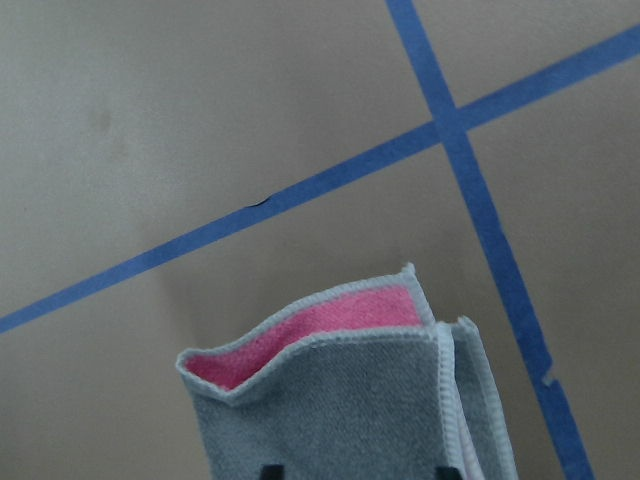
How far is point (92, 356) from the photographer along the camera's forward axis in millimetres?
276

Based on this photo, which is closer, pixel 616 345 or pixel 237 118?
pixel 616 345

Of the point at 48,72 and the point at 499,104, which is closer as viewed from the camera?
the point at 499,104

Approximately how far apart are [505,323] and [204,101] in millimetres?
178

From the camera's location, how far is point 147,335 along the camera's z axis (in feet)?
0.845

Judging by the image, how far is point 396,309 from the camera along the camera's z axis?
19.2cm

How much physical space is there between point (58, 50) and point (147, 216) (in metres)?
0.127

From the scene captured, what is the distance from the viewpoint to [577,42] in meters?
0.169

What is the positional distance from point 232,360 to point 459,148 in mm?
140

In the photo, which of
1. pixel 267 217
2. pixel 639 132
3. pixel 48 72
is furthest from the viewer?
pixel 48 72

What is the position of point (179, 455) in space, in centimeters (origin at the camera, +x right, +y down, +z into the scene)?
(-7.6, 11.7, 24.8)

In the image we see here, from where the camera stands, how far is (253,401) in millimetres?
215

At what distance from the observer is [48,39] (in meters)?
0.288

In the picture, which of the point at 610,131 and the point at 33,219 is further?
the point at 33,219

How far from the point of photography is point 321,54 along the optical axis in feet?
0.693

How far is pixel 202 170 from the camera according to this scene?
240 millimetres

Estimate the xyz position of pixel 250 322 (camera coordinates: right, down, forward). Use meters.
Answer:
(-0.035, 0.042, 0.229)

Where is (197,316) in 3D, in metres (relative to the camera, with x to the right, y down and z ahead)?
(-0.065, 0.041, 0.243)

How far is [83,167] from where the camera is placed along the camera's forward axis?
27.7 centimetres

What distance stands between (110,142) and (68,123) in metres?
0.038

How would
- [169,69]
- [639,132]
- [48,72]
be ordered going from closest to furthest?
1. [639,132]
2. [169,69]
3. [48,72]

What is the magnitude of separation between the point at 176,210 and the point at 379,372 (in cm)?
13.7

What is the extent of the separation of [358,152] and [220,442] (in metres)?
0.154
